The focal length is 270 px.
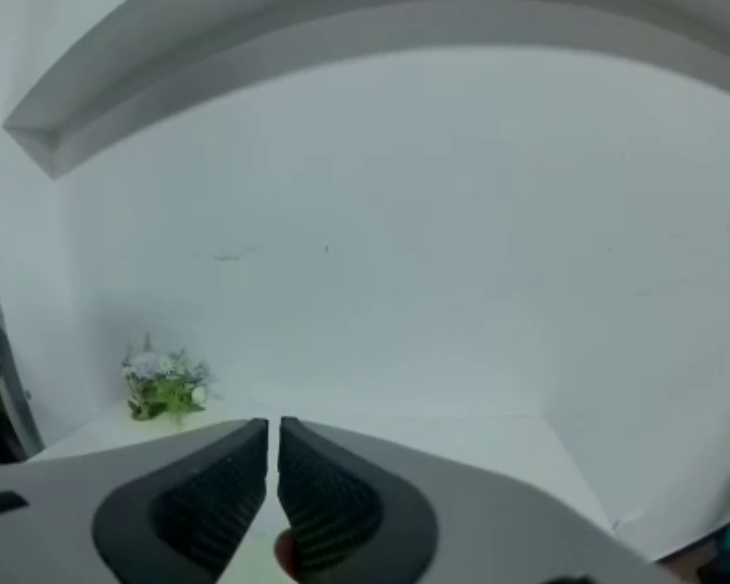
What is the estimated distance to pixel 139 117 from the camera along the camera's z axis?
1.217 feet

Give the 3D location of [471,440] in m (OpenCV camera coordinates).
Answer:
(0.171, 0.221, 0.401)

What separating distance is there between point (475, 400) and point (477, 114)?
0.424 meters

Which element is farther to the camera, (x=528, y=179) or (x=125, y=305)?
(x=125, y=305)

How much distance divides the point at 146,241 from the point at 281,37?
0.458 meters

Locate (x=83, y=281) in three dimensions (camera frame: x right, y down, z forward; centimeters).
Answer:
(-69.8, -2.2, 45.5)

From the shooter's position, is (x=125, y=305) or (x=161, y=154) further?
(x=125, y=305)

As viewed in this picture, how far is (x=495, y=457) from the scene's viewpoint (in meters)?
0.364

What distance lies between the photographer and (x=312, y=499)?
82 millimetres

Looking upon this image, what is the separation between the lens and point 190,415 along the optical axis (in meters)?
0.412

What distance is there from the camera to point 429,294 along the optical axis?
1.346 feet

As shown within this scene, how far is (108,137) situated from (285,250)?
0.511 m

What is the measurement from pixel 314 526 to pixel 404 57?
1.664 feet

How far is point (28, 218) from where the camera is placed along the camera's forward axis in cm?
34.5

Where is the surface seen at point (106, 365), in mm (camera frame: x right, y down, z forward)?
(-654, 208, 496)

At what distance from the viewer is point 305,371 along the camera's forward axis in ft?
1.469

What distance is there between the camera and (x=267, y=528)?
244mm

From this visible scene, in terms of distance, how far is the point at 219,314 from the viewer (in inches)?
17.27

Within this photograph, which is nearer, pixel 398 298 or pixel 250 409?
pixel 398 298

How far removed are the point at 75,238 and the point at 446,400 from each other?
90.1 centimetres

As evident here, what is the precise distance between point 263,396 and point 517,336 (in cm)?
43.4
